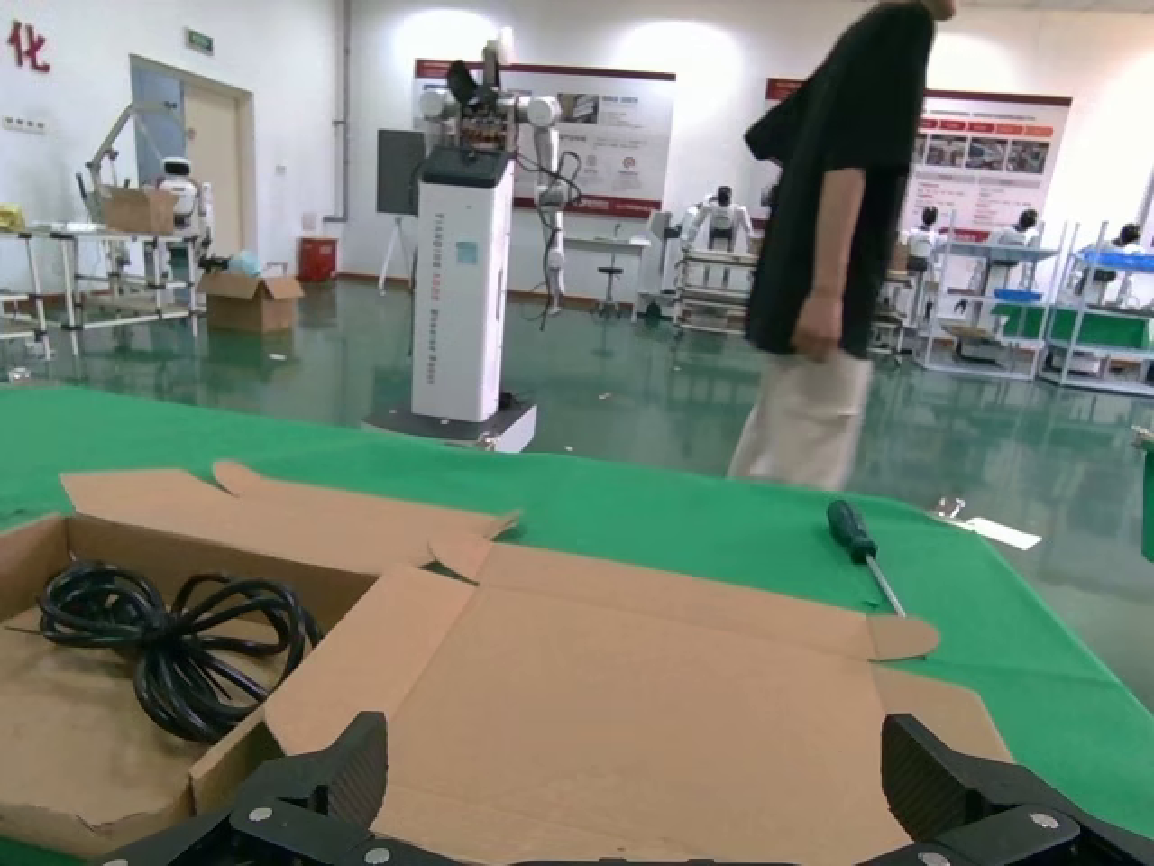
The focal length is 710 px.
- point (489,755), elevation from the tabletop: 4.8 centimeters.
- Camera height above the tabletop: 26.9 centimeters.
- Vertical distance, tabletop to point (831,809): 4.7 centimeters.
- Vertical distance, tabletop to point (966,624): 0.0 centimeters.
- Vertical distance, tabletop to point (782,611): 5.4 centimeters.
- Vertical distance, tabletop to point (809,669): 5.0 centimeters.
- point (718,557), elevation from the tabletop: 0.0 centimeters.
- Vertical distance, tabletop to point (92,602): 2.1 centimeters.
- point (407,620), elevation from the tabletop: 6.0 centimeters.
